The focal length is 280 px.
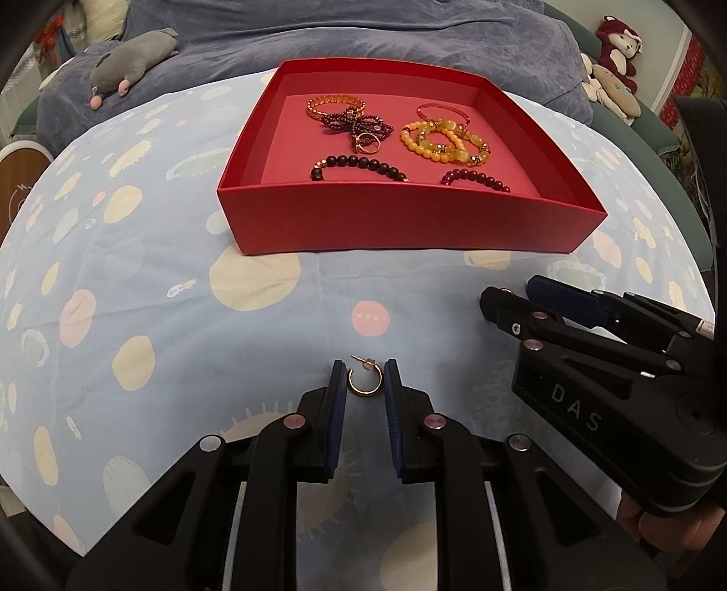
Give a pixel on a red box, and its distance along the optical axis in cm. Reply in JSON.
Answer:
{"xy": [400, 223], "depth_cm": 13.9}

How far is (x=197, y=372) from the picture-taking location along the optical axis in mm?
118

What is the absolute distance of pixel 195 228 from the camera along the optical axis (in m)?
0.158

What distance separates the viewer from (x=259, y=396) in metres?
0.117

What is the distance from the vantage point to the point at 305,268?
150mm

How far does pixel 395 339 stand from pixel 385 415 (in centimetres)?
3.8

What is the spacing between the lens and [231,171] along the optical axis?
11.9cm

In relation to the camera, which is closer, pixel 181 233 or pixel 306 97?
pixel 181 233

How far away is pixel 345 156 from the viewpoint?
19.0 centimetres

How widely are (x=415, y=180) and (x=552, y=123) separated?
36.9 centimetres

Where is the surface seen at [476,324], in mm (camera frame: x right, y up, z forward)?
(61, -16, 143)

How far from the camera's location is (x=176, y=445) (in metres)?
0.100

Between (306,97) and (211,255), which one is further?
(306,97)

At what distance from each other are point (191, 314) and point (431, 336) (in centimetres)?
12.9

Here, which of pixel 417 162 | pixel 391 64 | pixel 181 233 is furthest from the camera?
pixel 391 64

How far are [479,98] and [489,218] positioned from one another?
0.247m

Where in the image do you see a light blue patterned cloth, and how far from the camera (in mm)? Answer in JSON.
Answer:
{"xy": [136, 296], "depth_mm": 132}

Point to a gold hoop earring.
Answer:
(364,384)

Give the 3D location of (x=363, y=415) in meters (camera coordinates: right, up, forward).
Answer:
(0.000, -0.054, 0.118)

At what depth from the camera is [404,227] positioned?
142 millimetres
